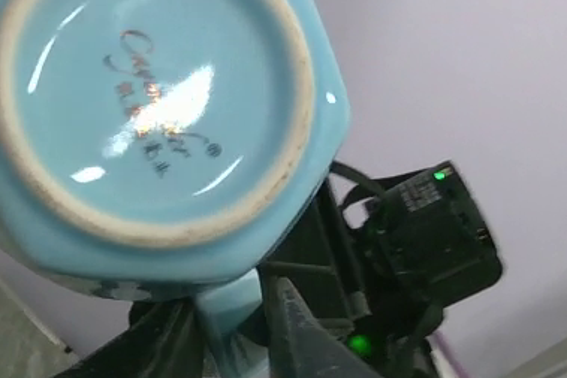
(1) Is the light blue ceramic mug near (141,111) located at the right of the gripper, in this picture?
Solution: no
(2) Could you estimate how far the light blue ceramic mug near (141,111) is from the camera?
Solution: Somewhere near 9.9 centimetres.
